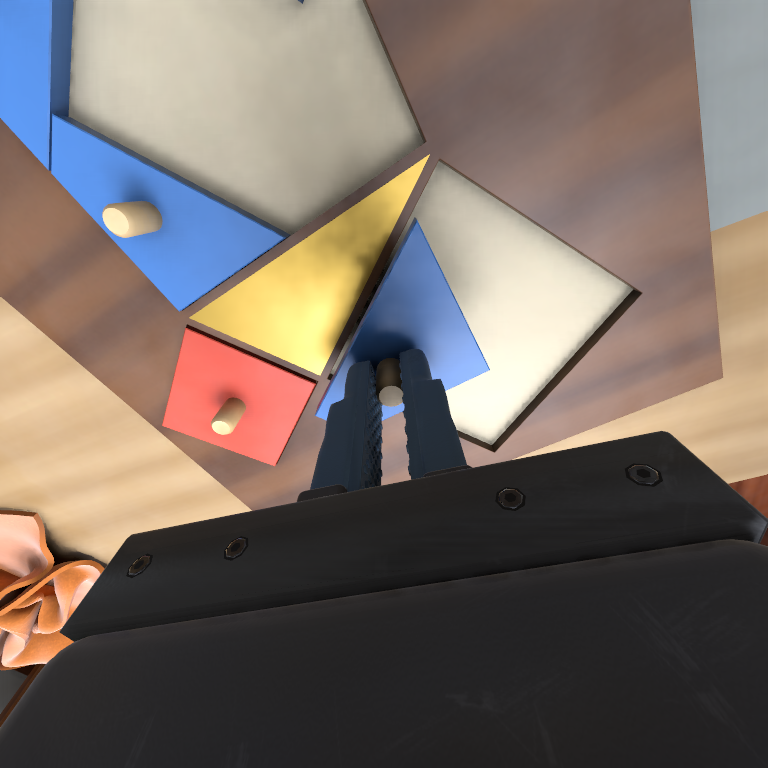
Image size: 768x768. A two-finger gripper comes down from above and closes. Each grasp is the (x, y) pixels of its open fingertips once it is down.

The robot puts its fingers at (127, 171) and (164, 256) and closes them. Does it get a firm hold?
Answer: Yes

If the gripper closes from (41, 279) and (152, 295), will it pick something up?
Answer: No

